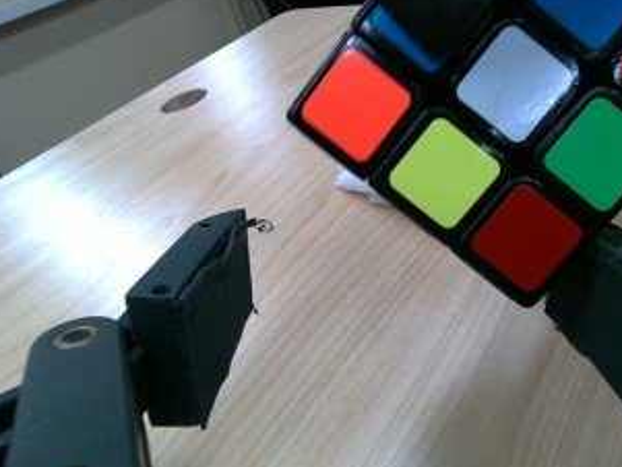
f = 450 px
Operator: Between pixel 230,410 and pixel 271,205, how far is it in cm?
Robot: 12.8 cm.
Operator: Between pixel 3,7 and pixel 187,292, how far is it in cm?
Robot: 161.1 cm.
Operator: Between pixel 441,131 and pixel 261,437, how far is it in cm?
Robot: 12.6 cm.
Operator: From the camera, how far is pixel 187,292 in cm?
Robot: 7.6 cm.
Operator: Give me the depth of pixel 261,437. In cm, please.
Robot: 16.1 cm.
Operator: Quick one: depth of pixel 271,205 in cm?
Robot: 27.0 cm.
